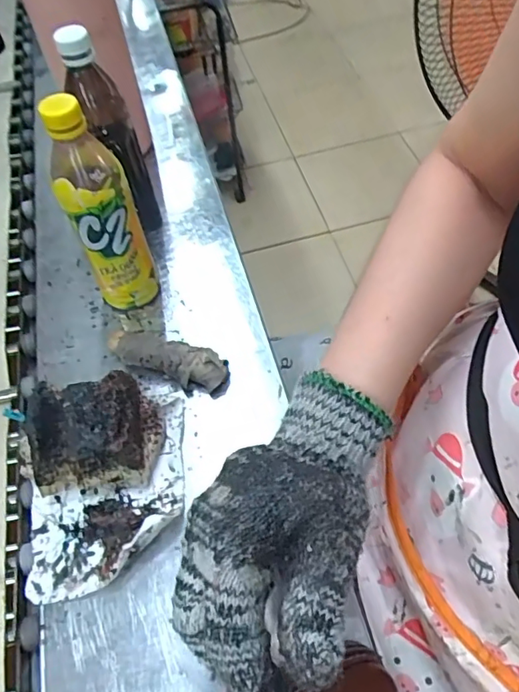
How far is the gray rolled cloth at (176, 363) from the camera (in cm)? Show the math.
Opposite edges: (108, 345), (228, 379)
Actual size ≈ 11.9 cm
Apparent size = √((228 − 108)² + (379 − 345)²) = 125 px
Focal length ≈ 520 px
Distance from the camera = focal length × actual size ÷ apparent size = 520 × 11.9 ÷ 125 = 49.5 cm
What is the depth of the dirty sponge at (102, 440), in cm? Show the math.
Opposite edges: (24, 430), (165, 430)
Actual size ≈ 11.4 cm
Apparent size = 165 − 24 = 141 px
Distance from the camera = focal length × actual size ÷ apparent size = 520 × 11.4 ÷ 141 = 42.0 cm
